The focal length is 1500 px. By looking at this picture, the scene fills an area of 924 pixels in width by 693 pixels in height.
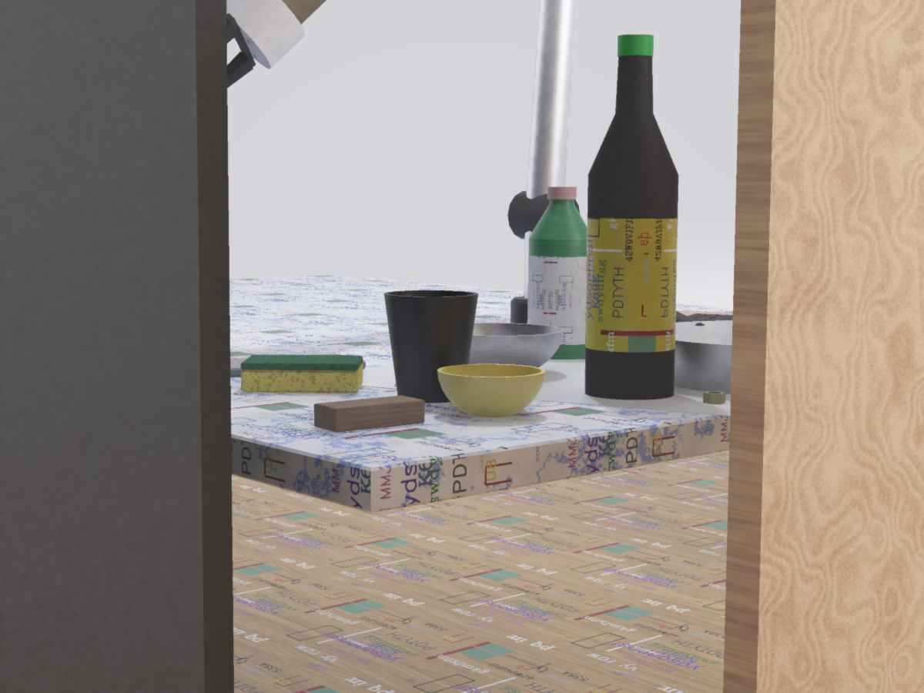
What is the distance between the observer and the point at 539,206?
184.5 centimetres

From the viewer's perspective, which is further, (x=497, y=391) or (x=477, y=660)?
(x=477, y=660)

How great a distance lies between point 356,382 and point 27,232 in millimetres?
355

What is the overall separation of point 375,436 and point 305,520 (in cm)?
267.1

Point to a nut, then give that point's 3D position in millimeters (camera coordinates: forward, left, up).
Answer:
(714,397), at (1222, -206, -42)

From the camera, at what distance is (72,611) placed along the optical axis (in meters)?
0.986

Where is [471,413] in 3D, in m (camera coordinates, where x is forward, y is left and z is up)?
(1.152, -0.007, -0.052)

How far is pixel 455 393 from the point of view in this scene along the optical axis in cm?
114.0

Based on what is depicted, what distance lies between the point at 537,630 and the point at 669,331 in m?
1.632

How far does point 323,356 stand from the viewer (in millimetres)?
1324

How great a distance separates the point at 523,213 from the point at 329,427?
2.728 feet

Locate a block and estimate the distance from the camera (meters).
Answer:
(369,413), 1.092 meters

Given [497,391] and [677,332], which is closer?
[497,391]

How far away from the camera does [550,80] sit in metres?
1.850

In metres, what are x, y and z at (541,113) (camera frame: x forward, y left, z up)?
(1.855, -0.099, 0.288)

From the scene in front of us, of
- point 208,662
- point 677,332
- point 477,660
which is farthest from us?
point 477,660

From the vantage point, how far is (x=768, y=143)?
2.239 ft

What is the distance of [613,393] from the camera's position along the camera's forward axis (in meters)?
1.247

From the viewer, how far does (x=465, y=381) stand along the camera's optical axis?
112.9cm
